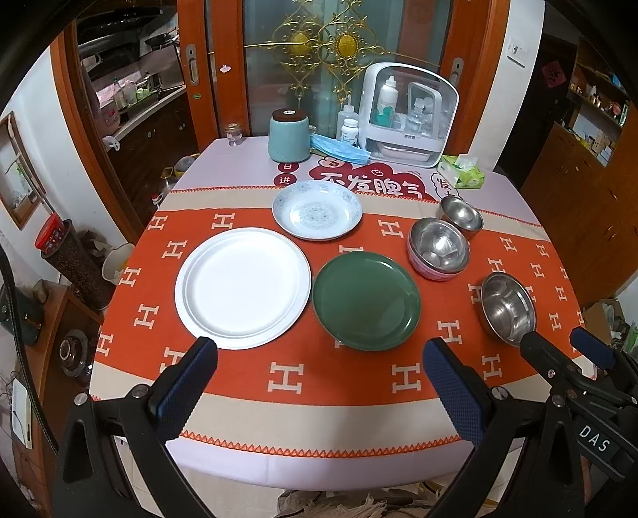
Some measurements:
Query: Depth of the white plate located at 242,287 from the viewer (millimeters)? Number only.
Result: 386
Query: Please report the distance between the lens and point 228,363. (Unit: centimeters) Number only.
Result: 31.6
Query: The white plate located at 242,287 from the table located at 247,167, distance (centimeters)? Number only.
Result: 37.4
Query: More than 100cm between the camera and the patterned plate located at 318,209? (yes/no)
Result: No
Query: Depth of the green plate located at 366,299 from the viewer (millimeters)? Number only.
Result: 385
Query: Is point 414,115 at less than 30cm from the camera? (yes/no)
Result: No
